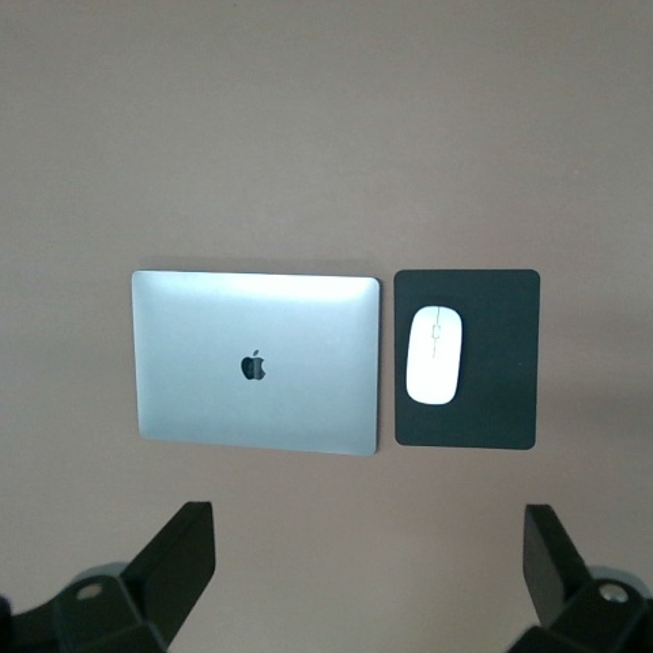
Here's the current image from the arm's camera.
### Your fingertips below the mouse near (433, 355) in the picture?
Yes.

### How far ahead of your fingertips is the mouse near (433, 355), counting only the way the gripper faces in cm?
43.8 cm from the fingertips.

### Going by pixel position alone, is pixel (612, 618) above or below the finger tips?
Pixel (612, 618) appears below the finger tips in the picture.

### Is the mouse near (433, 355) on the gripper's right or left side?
The answer is right.

